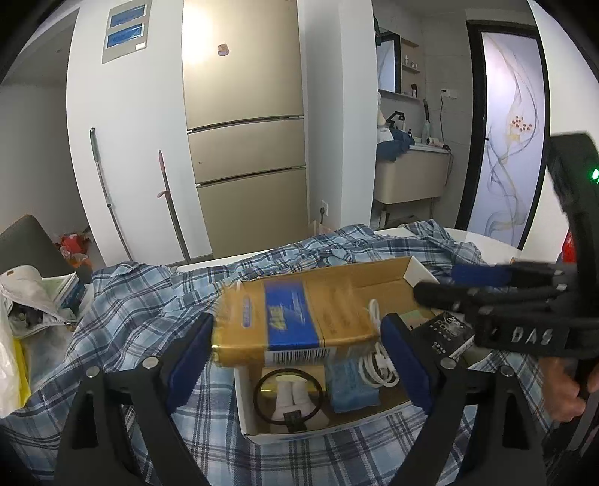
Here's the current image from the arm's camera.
Query: How far away does the open cardboard box seen at x=412, y=269 sit from the point where this was shot?
Result: 11.7 inches
Query: So how far away from us is the blue pack seen at x=350, y=381 in this picture?
Result: 6.6 inches
Query: how far is it the blue pack seen at x=350, y=381 to pixel x=326, y=149
Result: 54.0 inches
Query: What's the depth to pixel x=354, y=166?
Result: 48.4 inches
Query: i need the depth for the blue plaid shirt seen at x=150, y=299
Result: 10.8 inches
Query: depth of pixel x=216, y=207
Result: 38.8 inches
Query: What's the camera depth reading for pixel x=109, y=219?
Result: 45.7 inches
Query: what is distance of pixel x=182, y=344 to the camera
Result: 3.1 inches
